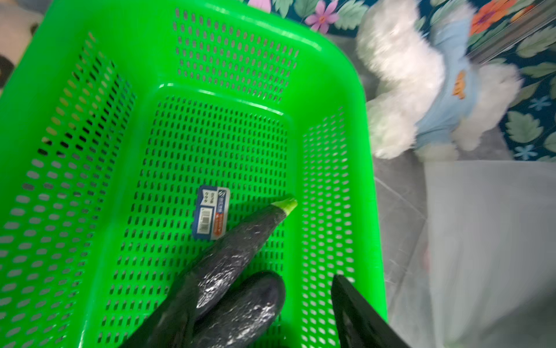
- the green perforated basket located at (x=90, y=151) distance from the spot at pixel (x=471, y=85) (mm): 480
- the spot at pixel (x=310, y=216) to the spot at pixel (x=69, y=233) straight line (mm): 215
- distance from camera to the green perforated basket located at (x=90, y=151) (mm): 166
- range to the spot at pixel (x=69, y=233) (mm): 154
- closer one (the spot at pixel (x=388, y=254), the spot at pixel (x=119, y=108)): spot at pixel (x=119, y=108)
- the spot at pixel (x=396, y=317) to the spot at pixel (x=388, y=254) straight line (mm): 72
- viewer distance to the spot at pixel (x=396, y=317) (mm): 251
